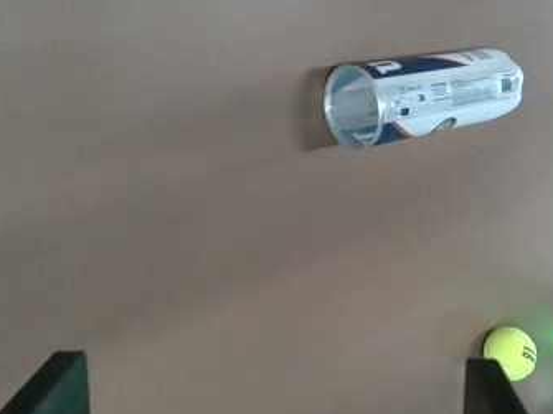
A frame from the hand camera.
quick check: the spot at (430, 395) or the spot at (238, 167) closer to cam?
the spot at (238, 167)
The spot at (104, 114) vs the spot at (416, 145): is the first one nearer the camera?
yes
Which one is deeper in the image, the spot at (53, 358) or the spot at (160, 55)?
the spot at (160, 55)
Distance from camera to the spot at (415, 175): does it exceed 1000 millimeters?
no
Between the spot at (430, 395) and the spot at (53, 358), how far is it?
727 millimeters
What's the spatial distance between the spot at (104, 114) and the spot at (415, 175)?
347 millimeters
